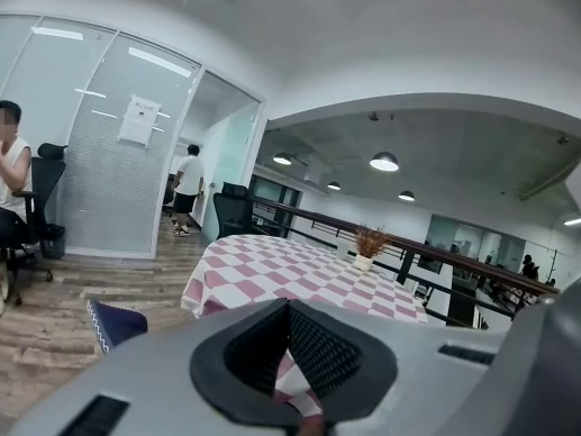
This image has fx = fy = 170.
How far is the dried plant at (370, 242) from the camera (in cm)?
95.1
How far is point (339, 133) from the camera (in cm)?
426.2
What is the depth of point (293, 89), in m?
2.087
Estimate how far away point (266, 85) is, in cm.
211.4
